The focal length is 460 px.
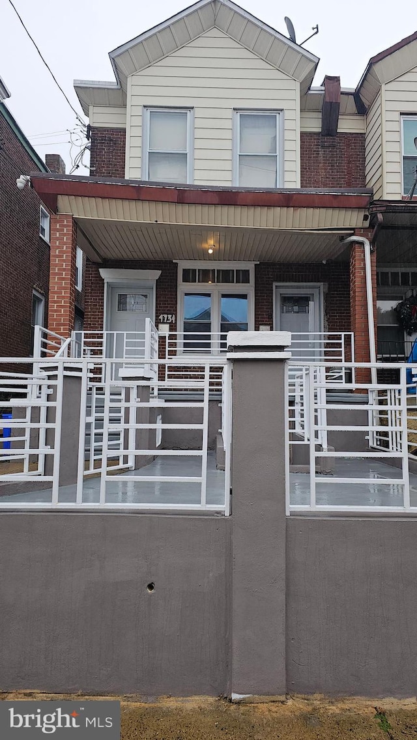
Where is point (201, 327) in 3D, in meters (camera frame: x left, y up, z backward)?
(0.14, 0.86, -9.38)

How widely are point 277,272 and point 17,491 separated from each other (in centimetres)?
675

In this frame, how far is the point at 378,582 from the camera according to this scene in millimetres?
3037

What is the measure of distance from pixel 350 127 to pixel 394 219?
10.2 feet

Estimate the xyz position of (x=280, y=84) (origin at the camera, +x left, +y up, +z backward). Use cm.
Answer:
(-139, 554, -886)

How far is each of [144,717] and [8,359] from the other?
2536 millimetres

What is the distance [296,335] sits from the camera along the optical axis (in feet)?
30.7

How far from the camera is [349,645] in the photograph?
9.82 feet

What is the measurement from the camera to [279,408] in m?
3.09

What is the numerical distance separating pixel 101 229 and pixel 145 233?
2.39 ft

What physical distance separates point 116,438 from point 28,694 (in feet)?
12.4

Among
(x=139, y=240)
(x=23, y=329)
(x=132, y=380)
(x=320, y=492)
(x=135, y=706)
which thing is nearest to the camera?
(x=135, y=706)

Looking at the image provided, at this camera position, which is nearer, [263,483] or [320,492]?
[263,483]

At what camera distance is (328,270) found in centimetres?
917

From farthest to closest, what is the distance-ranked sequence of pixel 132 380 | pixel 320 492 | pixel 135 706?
pixel 132 380 → pixel 320 492 → pixel 135 706

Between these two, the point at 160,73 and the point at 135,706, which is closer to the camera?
the point at 135,706

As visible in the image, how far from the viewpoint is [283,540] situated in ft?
9.92

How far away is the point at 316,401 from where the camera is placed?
20.1 feet

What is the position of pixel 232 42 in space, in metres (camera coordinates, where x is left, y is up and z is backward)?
(-0.46, 6.36, -8.87)

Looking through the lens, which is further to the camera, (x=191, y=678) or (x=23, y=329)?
(x=23, y=329)

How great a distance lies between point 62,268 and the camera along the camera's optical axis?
6672mm

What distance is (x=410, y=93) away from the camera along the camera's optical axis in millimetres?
8492

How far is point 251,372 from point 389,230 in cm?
634
